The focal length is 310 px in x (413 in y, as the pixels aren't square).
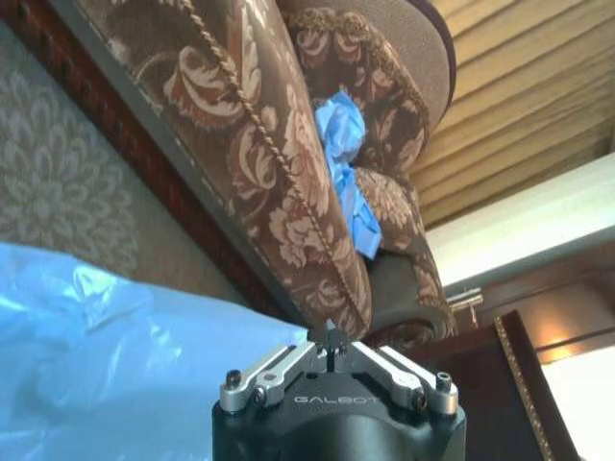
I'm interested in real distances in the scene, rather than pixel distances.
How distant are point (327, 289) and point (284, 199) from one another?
31.6cm

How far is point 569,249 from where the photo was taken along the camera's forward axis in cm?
207.2

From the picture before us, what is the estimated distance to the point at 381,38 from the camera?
1.309 meters

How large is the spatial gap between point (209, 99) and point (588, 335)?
2.994 m

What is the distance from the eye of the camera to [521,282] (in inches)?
86.57

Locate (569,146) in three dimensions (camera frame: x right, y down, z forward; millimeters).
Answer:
(2290, -574, 2756)

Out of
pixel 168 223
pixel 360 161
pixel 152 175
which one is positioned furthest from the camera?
pixel 360 161

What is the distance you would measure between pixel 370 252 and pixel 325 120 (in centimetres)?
39.3

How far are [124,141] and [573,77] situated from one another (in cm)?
303.0

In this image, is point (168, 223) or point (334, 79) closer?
point (168, 223)

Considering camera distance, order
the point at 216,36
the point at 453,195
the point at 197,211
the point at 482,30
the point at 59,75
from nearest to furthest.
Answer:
the point at 216,36
the point at 59,75
the point at 197,211
the point at 482,30
the point at 453,195

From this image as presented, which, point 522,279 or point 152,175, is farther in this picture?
point 522,279

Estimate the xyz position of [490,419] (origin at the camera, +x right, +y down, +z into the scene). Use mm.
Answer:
(318, 249, 550)

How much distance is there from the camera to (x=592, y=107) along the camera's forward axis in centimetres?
253.4

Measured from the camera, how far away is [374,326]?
4.124ft

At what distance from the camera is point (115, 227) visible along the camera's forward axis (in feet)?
2.545

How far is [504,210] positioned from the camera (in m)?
2.417

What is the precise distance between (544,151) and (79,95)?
334.4 cm

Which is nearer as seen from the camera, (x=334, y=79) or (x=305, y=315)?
(x=305, y=315)

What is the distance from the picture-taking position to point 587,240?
203.7cm

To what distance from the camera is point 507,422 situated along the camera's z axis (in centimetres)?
53.9

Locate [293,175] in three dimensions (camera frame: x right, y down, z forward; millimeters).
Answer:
(-44, -104, 754)

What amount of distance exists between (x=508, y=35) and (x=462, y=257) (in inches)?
48.16
